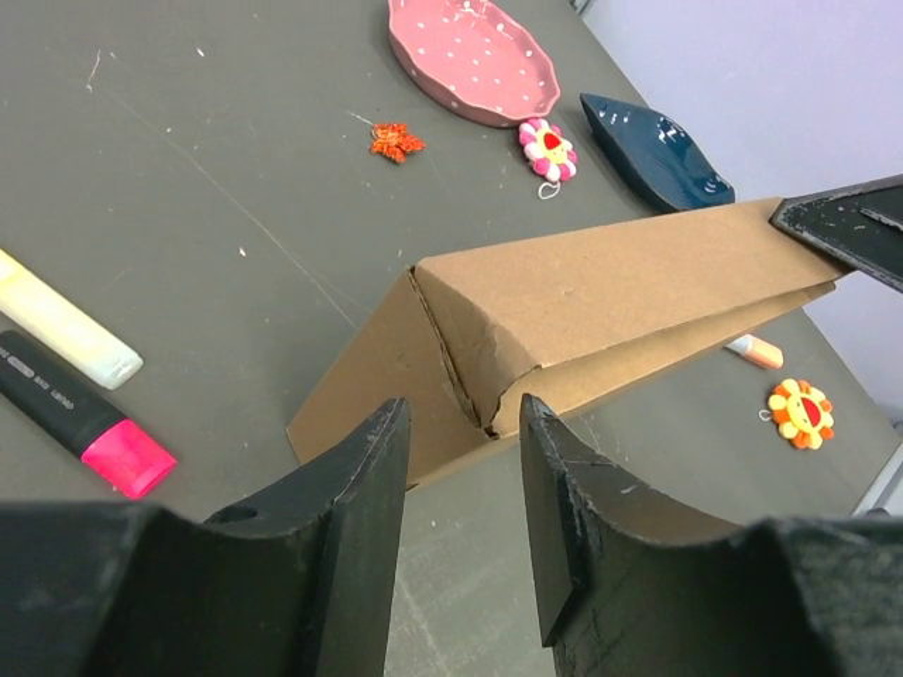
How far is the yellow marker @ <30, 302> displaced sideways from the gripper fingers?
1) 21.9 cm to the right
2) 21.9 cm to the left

2

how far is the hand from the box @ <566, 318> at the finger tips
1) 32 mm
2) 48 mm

2

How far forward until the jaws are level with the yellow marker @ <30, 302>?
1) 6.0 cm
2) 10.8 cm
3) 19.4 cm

2

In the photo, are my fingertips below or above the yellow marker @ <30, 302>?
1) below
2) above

1

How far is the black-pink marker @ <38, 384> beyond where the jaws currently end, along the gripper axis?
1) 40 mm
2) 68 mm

2

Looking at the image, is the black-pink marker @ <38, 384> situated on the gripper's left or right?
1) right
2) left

2

